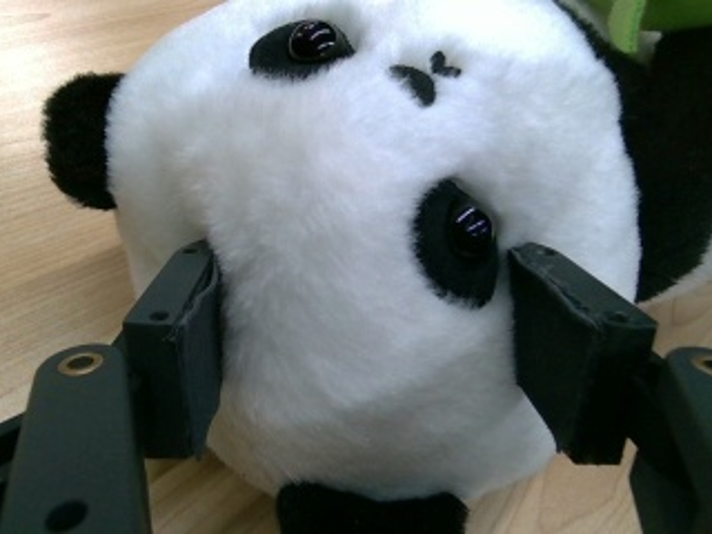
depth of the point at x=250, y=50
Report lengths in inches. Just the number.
4.2
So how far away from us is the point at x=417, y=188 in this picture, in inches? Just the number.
3.8
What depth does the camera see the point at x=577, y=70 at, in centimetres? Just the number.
10.7
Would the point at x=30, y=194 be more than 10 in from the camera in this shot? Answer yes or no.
no
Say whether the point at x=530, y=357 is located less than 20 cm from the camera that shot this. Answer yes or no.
yes
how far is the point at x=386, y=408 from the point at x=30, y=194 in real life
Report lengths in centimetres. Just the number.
14.2
